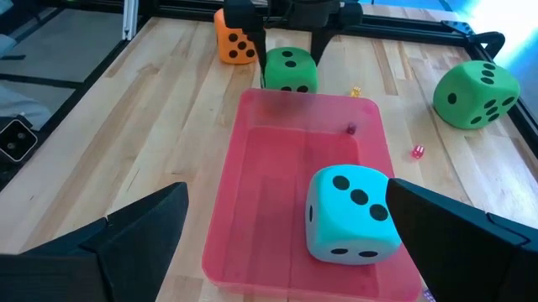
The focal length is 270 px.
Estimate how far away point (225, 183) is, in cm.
35.6
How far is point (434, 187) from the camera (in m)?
0.365
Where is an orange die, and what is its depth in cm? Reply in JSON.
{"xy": [236, 47], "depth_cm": 49.9}
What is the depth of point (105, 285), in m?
0.061
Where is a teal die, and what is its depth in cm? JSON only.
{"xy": [351, 234], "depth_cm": 23.7}
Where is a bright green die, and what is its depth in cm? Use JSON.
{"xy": [477, 89], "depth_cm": 39.0}
